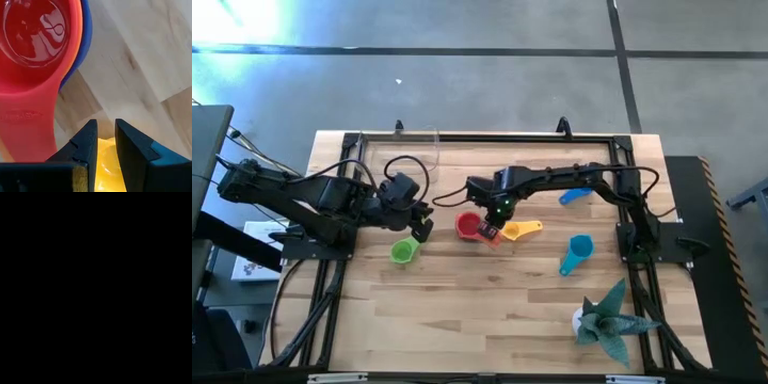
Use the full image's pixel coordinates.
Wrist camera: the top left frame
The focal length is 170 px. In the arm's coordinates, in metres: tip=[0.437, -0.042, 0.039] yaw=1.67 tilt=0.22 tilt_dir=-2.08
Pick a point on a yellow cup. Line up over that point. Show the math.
Yellow cup: pixel (105, 155)
Spot straight below the gripper: (112, 106)
Error right in the picture ≈ -0.004 m
Error up in the picture ≈ -0.041 m
Picture right, in the arm's axes = (cos(yaw), sin(yaw)) = (cos(1.67), sin(1.67)) = (-0.099, 0.995)
Picture up, in the arm's axes = (-sin(yaw), cos(yaw)) = (-0.995, -0.099)
Move = error right * picture right + error up * picture up = -0.004 * (-0.099, 0.995) + (-0.041) * (-0.995, -0.099) = (0.041, 0.000) m
Target = tip + move = (0.437, -0.042) + (0.041, 0.000) = (0.478, -0.042) m
Length of the move = sqrt(0.041^2 + 0.000^2) = 0.041 m
Already lined up (within 0.02 m)? 0.041 >= 0.02, so no
